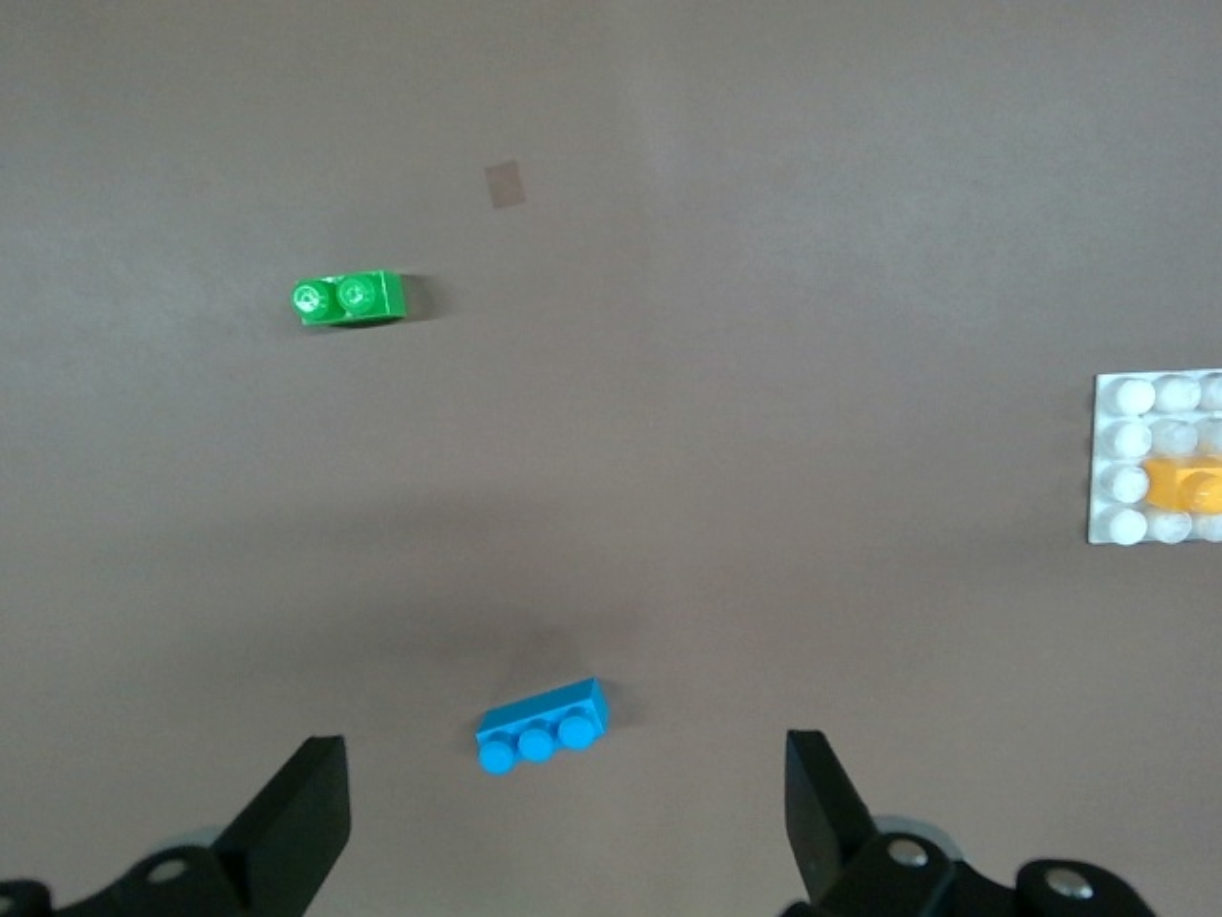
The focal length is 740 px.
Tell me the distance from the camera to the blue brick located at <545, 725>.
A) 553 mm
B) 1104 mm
A

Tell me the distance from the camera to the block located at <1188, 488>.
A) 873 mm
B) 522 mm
B

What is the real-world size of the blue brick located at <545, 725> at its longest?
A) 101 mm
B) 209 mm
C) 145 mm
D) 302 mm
A

